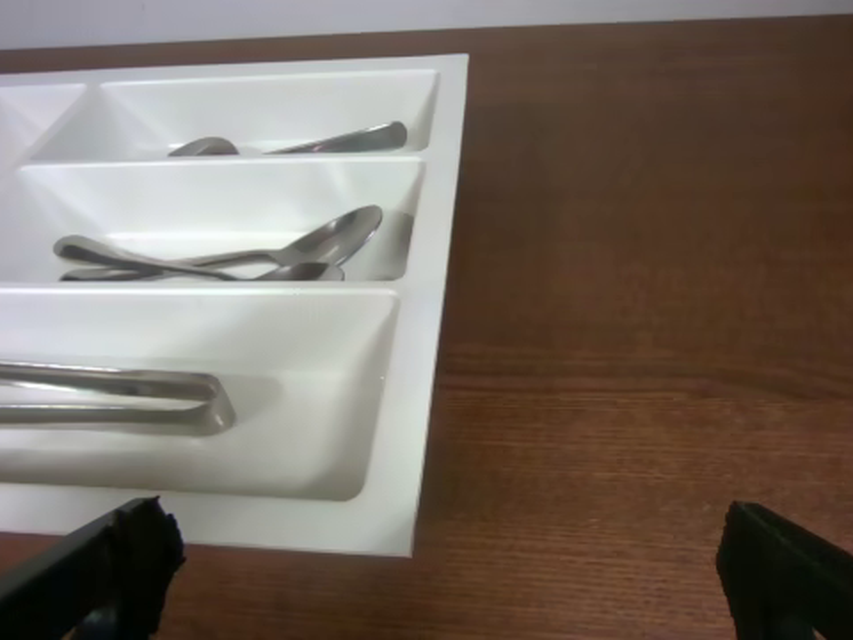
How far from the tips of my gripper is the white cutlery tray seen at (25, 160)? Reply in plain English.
Something like 37.4 cm.

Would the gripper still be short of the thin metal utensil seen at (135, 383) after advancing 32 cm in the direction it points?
no

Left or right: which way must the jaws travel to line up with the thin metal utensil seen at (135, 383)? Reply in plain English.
Looks like left.

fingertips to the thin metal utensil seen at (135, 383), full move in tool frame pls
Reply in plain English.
Shift 13.8 cm to the left, 6.2 cm down and 14.9 cm forward.

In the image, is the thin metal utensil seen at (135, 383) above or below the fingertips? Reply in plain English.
In the image, the thin metal utensil seen at (135, 383) is above the fingertips.

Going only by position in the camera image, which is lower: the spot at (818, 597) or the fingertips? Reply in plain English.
In the camera image, the spot at (818, 597) appears lower than the fingertips.

